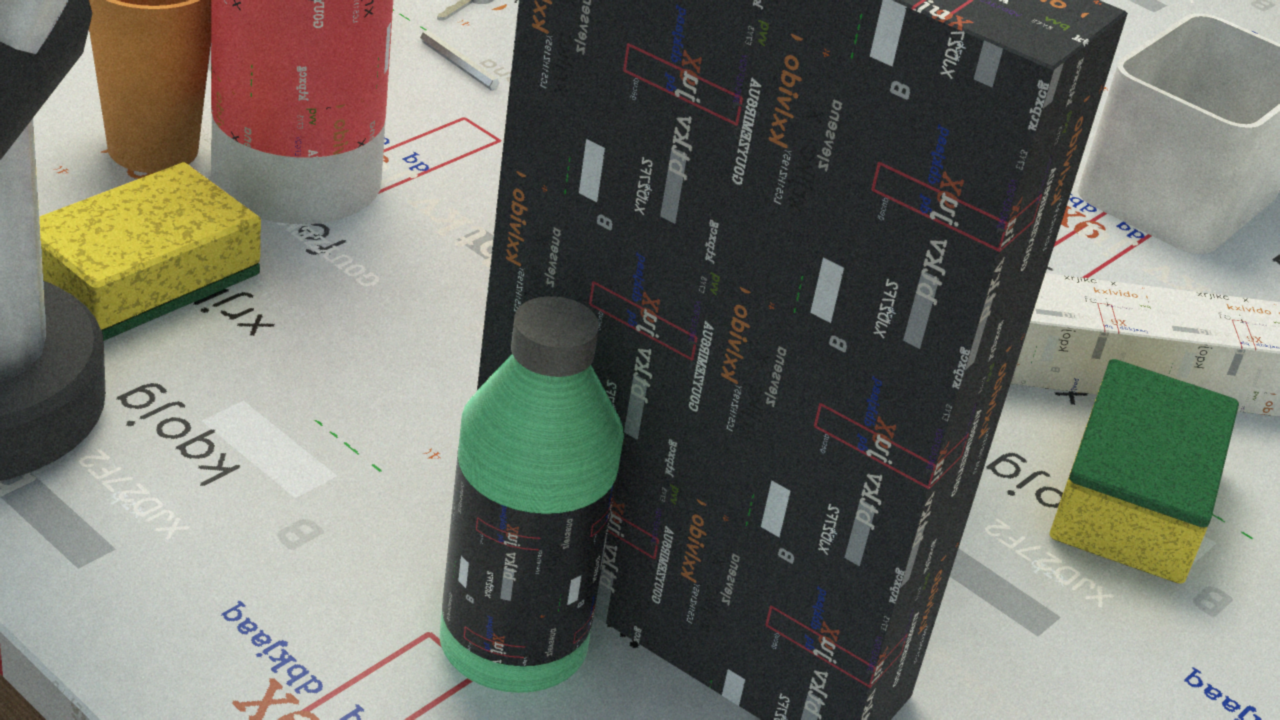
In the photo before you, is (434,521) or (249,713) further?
(434,521)

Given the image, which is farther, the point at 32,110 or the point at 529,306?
the point at 32,110

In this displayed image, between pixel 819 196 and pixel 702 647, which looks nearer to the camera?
pixel 819 196

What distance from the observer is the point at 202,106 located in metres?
1.02

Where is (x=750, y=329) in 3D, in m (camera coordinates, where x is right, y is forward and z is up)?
(0.038, 0.692, 0.011)

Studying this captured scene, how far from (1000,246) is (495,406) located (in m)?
0.20

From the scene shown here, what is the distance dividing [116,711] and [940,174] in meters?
0.37

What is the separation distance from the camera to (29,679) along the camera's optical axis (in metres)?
0.77

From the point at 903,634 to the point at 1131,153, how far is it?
0.45 metres

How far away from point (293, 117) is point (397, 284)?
95 millimetres

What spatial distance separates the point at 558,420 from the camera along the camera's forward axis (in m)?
0.70

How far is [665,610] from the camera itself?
785mm

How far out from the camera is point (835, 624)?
732 millimetres

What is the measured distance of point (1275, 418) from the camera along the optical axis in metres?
0.98

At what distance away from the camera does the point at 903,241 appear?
63.6cm

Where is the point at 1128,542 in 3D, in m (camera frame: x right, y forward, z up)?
(0.215, 0.873, -0.080)

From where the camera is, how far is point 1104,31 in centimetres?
60.2
